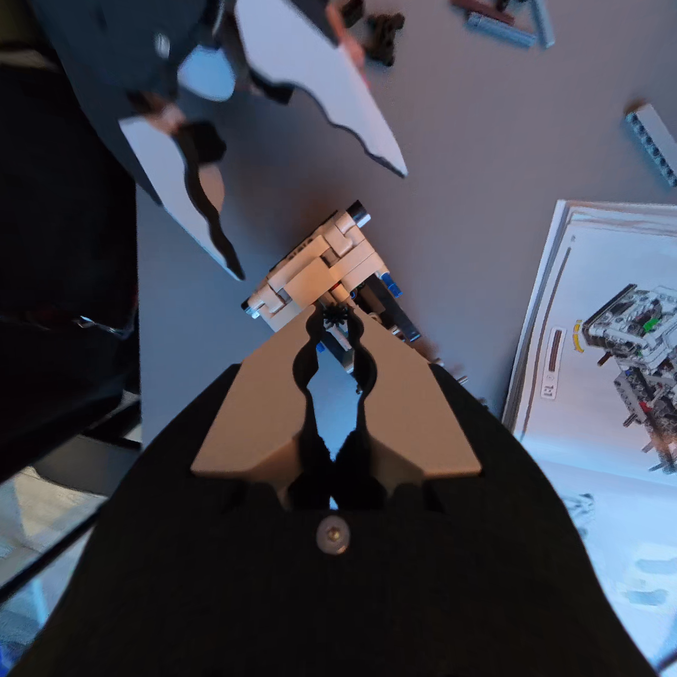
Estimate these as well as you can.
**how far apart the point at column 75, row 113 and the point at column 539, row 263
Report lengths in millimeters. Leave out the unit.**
416

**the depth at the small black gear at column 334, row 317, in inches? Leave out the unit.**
5.9

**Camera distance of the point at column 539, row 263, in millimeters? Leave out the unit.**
205

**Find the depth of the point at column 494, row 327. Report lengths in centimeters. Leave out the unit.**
22.1

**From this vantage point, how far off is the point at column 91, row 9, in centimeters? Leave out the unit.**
11.2

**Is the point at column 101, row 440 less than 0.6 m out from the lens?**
yes

